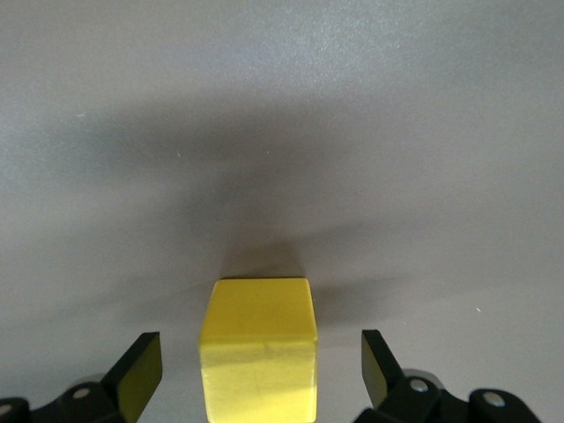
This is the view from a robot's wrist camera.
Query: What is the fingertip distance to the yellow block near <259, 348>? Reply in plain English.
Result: I'd put it at 2.6 centimetres.
